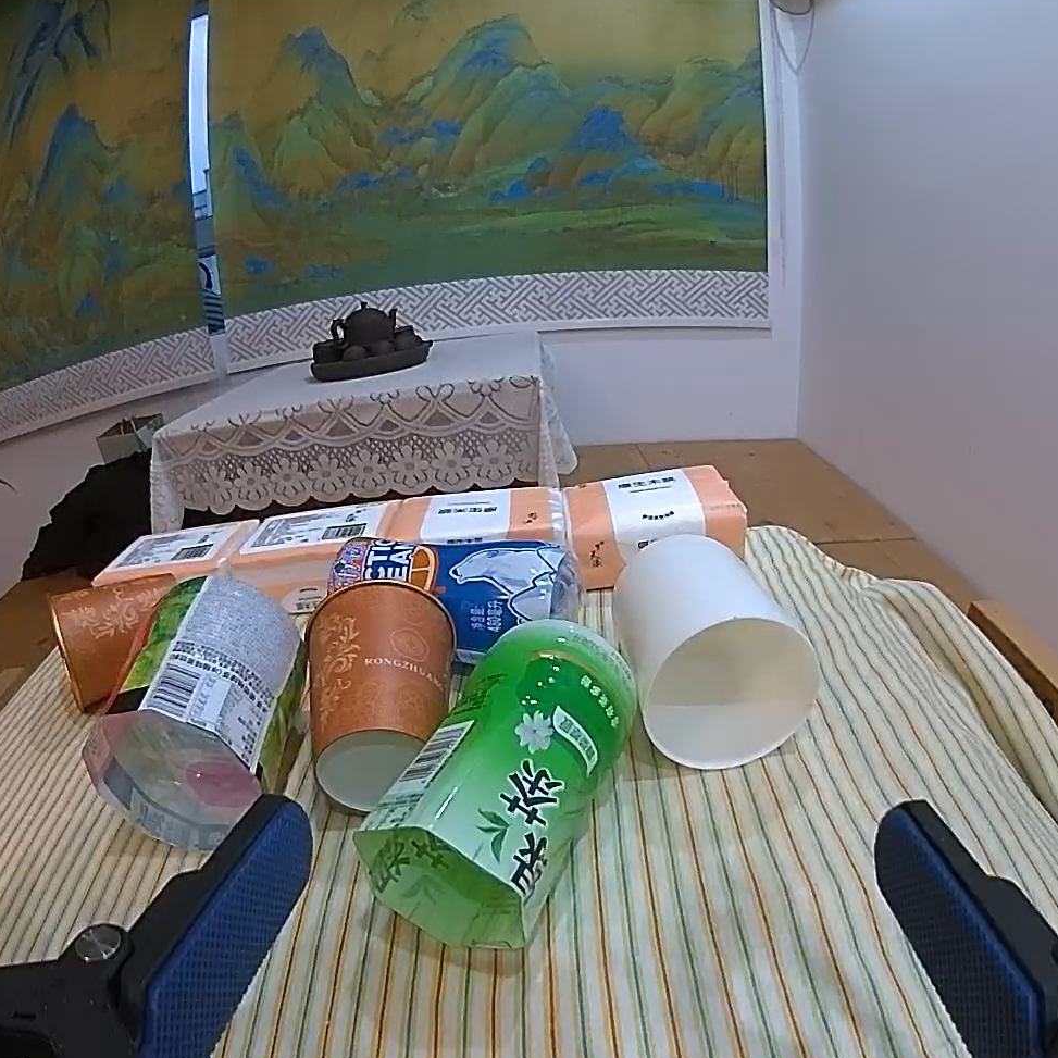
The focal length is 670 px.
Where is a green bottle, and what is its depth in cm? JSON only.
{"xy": [505, 780], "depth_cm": 19.8}
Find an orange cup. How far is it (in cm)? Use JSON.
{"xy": [374, 687], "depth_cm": 24.5}
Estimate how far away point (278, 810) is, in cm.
9.5
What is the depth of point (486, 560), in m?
0.317
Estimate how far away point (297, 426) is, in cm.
100.6
